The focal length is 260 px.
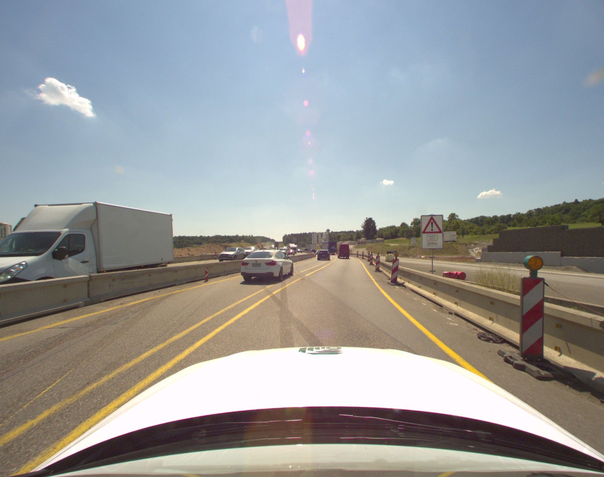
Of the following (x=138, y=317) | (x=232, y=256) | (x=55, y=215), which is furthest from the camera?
(x=232, y=256)

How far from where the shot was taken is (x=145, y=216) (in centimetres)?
1155

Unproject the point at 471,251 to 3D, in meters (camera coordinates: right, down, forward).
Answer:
(46.87, 3.42, 69.11)

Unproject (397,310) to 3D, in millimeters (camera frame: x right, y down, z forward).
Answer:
(2451, 1815, 6467)

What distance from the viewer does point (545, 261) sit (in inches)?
1153

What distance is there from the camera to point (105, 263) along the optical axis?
9550mm

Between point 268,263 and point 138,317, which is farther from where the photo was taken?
point 268,263

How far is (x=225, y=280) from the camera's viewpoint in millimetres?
12754

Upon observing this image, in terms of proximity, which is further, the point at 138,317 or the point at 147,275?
the point at 147,275

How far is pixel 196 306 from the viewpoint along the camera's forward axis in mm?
7013

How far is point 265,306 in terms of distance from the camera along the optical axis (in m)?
6.85

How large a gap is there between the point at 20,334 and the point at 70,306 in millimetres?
2087

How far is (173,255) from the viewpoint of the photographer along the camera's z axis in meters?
13.3

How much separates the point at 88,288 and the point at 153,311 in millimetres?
2507

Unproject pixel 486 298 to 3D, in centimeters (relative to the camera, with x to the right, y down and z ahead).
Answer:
(371, 119, 499)

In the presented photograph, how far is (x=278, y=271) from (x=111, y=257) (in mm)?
6295

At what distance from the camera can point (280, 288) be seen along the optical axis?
1011 centimetres

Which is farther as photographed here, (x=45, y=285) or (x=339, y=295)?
(x=339, y=295)

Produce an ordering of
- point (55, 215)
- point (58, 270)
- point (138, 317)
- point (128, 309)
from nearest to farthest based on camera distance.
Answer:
point (138, 317)
point (128, 309)
point (58, 270)
point (55, 215)

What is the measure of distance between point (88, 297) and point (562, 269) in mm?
36942

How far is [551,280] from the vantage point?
1793cm

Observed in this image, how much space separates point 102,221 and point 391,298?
10200mm

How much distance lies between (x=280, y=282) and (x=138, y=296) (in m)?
5.45
